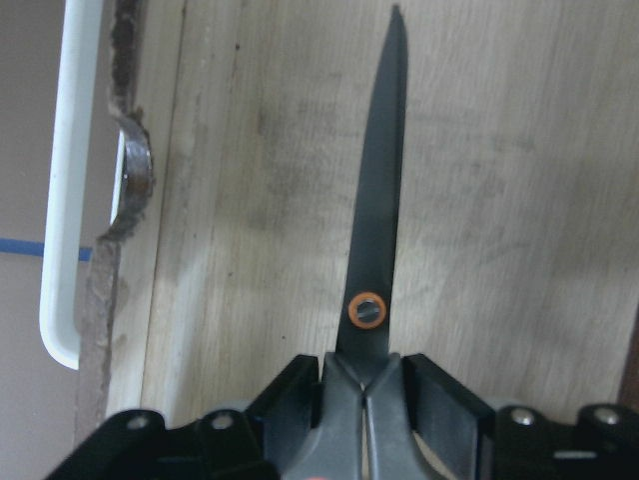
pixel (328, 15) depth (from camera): 0.20 m
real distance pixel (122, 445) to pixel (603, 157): 0.20 m
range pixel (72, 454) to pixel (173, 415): 0.12 m
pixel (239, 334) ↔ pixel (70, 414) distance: 0.22 m
